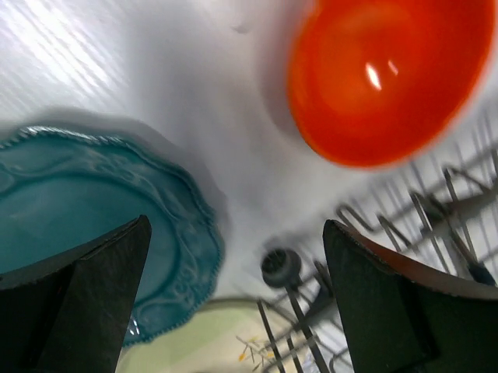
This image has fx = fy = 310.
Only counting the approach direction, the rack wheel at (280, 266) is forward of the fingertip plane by 1 inch.
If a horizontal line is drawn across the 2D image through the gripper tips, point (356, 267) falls below it.
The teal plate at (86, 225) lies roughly 5 inches from the fingertips.
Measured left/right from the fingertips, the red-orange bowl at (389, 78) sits 4 inches right.
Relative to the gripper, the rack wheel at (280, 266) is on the right.
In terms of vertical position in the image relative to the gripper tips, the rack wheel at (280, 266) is further down.
